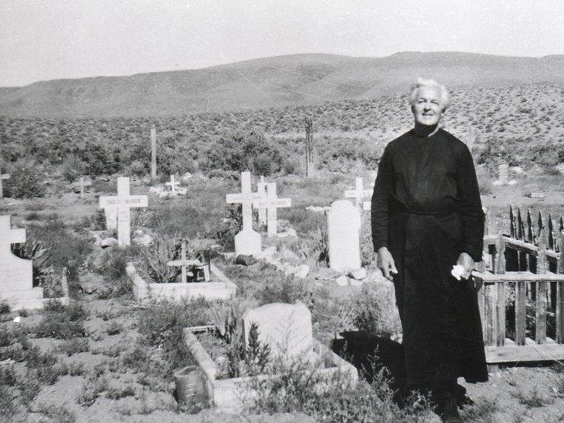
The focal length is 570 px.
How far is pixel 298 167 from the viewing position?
28307mm

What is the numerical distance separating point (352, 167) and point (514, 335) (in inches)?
995

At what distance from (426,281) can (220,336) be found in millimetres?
2400

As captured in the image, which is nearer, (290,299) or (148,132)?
(290,299)

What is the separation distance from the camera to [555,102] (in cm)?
4660

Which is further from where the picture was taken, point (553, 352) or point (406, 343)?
point (553, 352)

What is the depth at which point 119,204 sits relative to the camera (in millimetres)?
10517

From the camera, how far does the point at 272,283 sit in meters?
7.87

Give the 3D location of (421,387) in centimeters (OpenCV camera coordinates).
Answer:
(97, 123, 398)

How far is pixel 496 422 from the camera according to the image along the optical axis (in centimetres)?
376

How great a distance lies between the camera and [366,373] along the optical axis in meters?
4.44

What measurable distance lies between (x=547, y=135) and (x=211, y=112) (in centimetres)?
4616

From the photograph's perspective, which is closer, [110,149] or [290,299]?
[290,299]

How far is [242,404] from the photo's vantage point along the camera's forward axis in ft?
13.2

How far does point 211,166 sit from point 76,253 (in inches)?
790

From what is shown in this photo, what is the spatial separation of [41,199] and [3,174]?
1.59m

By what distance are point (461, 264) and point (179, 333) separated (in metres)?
2.89

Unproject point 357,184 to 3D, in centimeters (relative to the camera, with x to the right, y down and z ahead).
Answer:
(178, -63, 1337)

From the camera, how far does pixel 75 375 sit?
4.79m

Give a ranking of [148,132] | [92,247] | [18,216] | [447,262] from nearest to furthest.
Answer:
[447,262]
[92,247]
[18,216]
[148,132]

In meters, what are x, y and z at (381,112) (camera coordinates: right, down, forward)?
(9.26, -9.22, 53.18)

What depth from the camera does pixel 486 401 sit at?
13.4 ft

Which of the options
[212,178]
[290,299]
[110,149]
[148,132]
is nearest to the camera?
[290,299]
